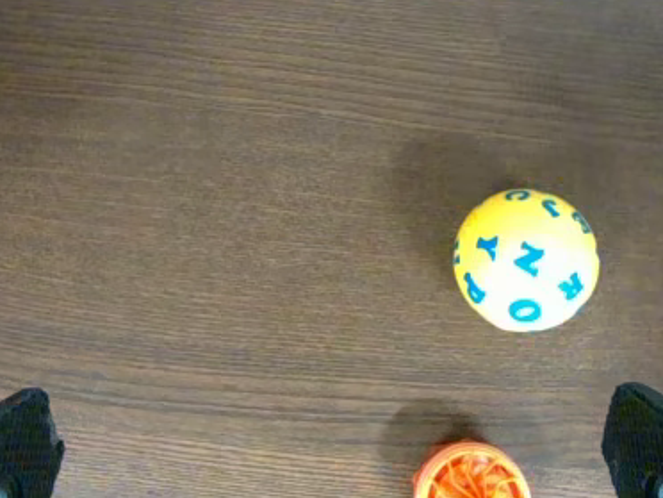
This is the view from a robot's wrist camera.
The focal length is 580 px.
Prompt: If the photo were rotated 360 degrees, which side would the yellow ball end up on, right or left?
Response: Right.

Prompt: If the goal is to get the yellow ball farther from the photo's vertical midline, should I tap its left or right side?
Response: Left.

